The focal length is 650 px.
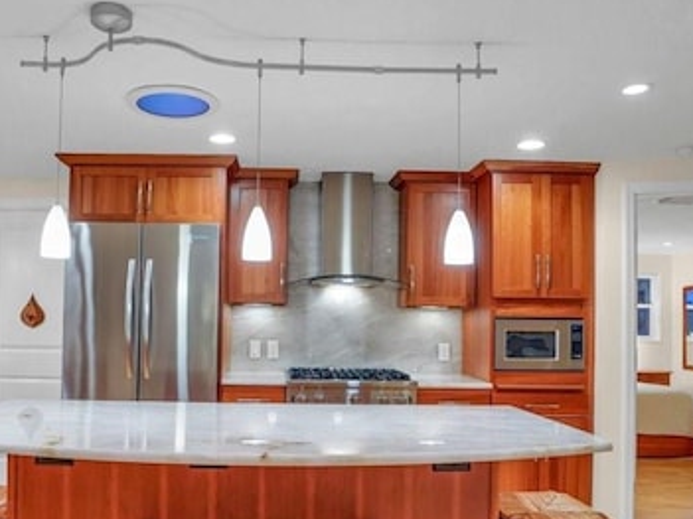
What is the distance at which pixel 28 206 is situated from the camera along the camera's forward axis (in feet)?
14.4

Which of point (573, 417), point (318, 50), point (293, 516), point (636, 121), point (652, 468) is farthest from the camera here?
point (652, 468)

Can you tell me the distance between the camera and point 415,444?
71.3 inches

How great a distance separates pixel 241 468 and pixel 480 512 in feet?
2.53

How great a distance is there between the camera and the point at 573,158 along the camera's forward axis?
4009 millimetres

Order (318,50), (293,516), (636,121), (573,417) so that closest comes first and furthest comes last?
(293,516) → (318,50) → (636,121) → (573,417)

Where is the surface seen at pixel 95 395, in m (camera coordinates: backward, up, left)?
(-3.57, -0.79, 1.45)

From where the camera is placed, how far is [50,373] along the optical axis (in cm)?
432

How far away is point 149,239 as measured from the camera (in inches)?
148

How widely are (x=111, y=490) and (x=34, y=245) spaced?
301 centimetres

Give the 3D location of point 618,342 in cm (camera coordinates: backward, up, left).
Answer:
(-400, -51, -160)

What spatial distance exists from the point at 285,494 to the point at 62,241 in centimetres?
125

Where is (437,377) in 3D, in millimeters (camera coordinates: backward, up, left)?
(-4246, -779, -579)

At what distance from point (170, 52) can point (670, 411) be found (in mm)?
5877

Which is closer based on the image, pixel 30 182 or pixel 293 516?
pixel 293 516

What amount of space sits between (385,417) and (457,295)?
2087mm

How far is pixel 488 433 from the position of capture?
2.05 metres

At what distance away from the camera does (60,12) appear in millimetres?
2110

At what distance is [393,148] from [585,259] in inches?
53.0

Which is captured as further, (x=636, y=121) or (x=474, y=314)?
(x=474, y=314)

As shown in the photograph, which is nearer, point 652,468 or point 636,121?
point 636,121

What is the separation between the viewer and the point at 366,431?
203cm

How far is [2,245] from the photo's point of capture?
173 inches
